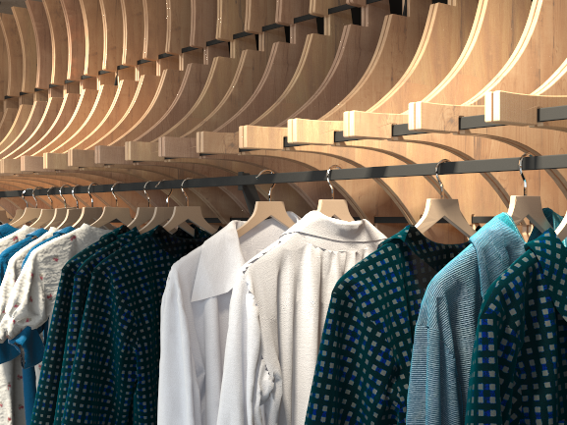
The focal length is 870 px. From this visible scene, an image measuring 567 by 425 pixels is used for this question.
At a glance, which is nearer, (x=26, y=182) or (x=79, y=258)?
(x=79, y=258)

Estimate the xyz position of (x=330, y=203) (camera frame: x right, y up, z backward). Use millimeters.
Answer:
(113, 21, -2095)

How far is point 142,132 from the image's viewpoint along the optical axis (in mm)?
3652

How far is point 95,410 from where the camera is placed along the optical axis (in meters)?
2.38

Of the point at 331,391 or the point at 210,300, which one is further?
the point at 210,300

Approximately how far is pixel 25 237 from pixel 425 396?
2.02 metres

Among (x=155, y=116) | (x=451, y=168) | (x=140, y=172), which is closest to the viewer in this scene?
(x=451, y=168)

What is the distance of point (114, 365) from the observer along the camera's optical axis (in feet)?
7.90

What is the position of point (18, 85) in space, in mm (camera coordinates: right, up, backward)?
(-1545, 738, -5025)

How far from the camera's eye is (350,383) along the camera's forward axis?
1.70m

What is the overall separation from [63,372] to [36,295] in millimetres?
369

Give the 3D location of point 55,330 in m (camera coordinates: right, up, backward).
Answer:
(-0.66, -0.34, -2.49)

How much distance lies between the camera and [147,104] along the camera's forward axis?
12.7 feet

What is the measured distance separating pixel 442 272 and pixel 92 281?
1165 millimetres

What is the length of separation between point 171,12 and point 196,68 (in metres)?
0.32

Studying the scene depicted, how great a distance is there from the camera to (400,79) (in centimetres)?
256

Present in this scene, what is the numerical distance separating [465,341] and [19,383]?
6.87ft

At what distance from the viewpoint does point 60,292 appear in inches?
98.7

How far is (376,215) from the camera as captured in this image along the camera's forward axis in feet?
8.92

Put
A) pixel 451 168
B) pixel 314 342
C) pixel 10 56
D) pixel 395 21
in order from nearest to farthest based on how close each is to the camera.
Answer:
pixel 451 168
pixel 314 342
pixel 395 21
pixel 10 56

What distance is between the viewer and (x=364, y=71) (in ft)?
9.66

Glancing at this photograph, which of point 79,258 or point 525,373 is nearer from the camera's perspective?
point 525,373

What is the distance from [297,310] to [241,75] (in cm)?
148
